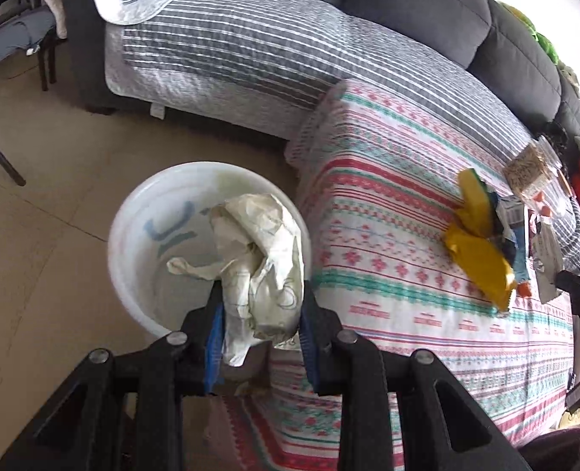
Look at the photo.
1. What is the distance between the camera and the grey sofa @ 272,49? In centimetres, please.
41.1 centimetres
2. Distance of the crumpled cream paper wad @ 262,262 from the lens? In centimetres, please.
11.1 centimetres
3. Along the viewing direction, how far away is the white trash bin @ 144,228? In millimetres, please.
251 millimetres
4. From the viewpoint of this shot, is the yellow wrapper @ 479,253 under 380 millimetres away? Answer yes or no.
yes
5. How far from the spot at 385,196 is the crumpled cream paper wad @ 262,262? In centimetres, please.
21.9 centimetres
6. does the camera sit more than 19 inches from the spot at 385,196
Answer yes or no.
no
